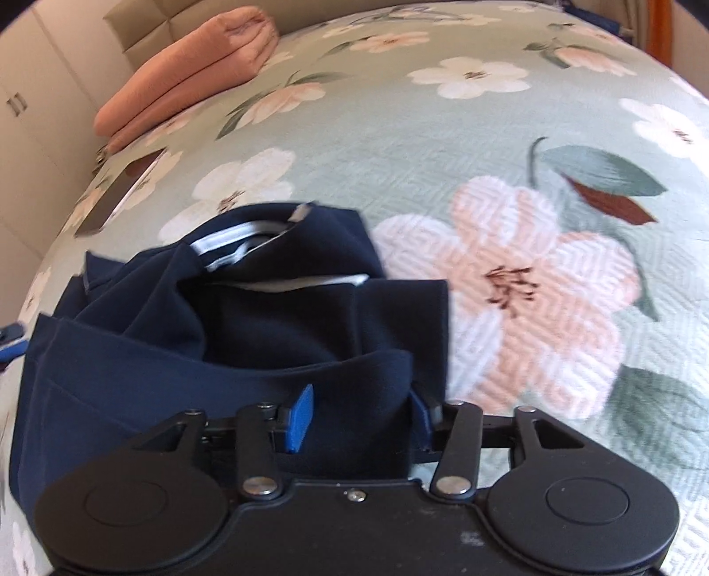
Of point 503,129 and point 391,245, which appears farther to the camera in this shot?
point 503,129

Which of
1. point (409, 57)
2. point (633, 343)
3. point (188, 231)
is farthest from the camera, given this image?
point (409, 57)

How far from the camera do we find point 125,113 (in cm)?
70.6

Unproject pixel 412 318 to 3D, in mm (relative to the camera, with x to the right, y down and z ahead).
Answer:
(29, 5, 177)

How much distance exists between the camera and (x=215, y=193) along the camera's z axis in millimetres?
381

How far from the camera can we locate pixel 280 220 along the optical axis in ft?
0.644

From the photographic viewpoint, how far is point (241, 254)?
0.192 metres

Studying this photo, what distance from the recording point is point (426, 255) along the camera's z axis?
0.795ft

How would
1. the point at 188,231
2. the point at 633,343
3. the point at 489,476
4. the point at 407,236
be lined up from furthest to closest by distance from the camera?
1. the point at 188,231
2. the point at 407,236
3. the point at 633,343
4. the point at 489,476

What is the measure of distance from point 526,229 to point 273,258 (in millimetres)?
191

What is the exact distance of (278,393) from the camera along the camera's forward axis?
0.148 m

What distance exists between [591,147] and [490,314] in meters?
0.253

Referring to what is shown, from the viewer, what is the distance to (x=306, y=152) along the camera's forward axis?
0.368 metres

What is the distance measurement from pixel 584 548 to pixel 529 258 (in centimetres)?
21.8

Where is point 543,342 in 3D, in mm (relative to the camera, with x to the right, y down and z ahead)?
(117, 20, 186)

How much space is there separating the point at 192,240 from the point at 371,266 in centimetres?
11.3

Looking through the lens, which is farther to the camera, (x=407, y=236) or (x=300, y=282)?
(x=407, y=236)

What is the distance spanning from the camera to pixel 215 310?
0.189 metres

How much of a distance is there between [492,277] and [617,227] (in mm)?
134

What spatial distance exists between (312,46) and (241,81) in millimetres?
239

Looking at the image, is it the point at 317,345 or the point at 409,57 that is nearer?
the point at 317,345

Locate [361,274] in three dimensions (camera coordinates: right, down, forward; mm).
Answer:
(2, -21, 198)

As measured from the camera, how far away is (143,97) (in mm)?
683
